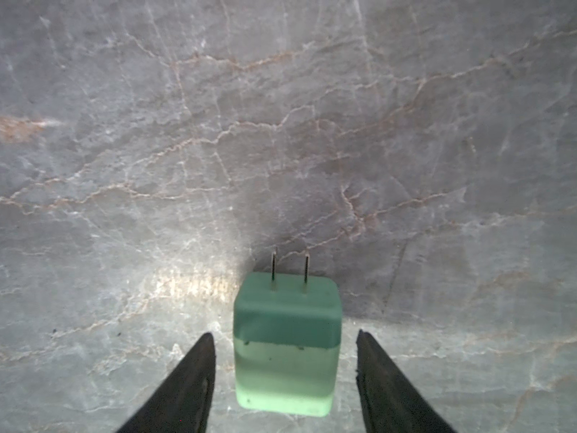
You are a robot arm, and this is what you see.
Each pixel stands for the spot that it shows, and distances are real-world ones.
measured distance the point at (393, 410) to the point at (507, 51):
0.12 m
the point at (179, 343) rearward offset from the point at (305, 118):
0.03 m
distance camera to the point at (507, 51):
0.09 m
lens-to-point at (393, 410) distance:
0.07 m
